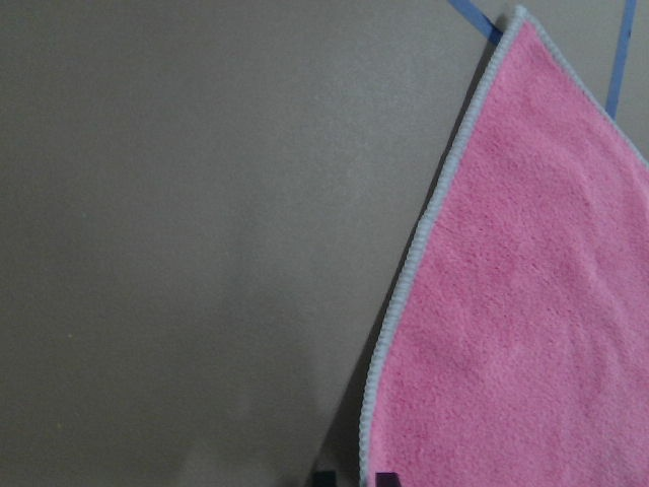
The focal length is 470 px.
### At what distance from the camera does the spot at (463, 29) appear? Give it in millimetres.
219

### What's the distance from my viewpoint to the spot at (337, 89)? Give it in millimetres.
182

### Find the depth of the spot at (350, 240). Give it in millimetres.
178

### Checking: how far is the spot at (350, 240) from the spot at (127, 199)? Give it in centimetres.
7.9

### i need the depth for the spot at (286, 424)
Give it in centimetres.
15.9

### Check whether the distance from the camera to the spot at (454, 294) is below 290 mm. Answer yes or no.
yes

